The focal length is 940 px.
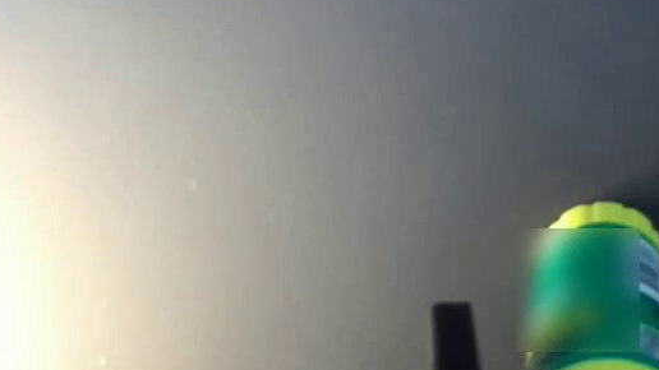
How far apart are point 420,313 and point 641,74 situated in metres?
0.083

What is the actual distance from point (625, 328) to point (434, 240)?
3.29 inches

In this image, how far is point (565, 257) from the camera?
190 mm

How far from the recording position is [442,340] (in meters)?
0.147

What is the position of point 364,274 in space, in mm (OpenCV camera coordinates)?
(10, 24, 246)

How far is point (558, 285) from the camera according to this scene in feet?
0.594

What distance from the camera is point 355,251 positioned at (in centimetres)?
24.5

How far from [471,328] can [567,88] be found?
3.50 inches

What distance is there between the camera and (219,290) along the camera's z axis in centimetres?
25.8

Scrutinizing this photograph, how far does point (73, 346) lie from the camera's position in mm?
275

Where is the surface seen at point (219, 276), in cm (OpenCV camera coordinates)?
(-2.9, 2.5, 25.7)

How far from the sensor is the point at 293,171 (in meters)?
0.243

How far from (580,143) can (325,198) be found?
66 millimetres

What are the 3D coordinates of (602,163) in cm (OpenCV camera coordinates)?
(6.6, -0.5, 22.3)

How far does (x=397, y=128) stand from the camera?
233mm

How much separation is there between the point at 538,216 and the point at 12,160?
140mm

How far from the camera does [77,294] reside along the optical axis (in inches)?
10.60
